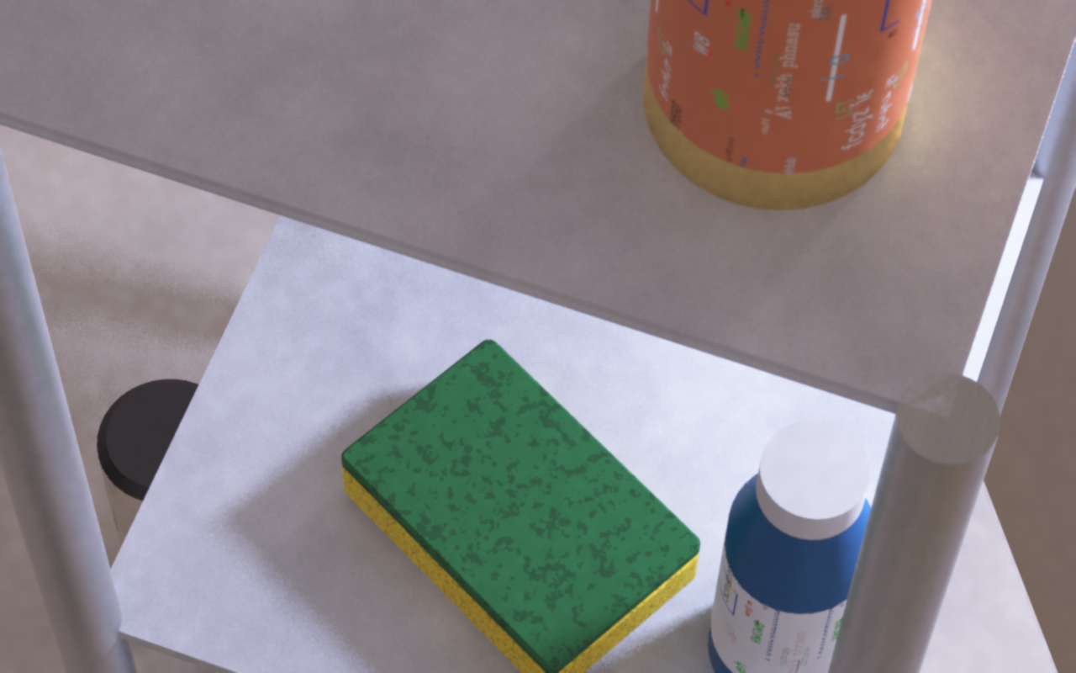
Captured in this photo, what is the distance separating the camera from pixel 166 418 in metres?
1.122

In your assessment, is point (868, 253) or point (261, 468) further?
point (261, 468)

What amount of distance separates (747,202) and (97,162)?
73.8 centimetres

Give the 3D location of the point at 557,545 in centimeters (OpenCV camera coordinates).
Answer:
(0.6, 6.3, 89.4)

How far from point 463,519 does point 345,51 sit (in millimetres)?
265

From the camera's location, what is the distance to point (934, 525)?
63.9 cm

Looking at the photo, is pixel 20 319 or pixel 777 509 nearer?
pixel 20 319

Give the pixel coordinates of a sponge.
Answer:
(519,514)

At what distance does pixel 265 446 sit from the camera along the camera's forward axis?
0.937 meters

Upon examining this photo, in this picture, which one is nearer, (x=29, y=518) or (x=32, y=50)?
(x=32, y=50)

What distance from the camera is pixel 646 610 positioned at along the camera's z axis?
900 millimetres

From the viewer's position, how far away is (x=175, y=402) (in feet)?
3.692

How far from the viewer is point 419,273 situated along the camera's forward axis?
0.969 m

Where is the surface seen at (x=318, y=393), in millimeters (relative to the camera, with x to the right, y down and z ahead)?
(-71, 18, 946)

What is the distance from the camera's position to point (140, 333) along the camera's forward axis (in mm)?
1293

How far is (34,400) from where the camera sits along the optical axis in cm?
76.3

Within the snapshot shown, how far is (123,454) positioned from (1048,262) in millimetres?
352

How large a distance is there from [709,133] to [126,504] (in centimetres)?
54.1
